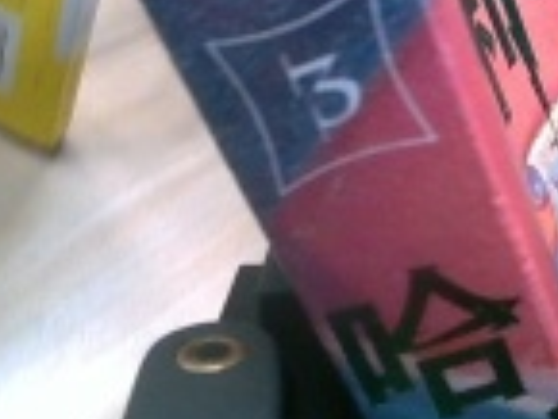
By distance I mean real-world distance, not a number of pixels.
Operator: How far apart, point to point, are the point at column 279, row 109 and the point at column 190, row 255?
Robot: 8.8 inches
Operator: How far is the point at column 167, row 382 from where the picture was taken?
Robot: 2.9 inches
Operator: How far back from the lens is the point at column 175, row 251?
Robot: 11.2 inches
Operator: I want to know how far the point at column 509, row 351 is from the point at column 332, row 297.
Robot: 0.6 inches
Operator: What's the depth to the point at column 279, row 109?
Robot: 2.6 inches
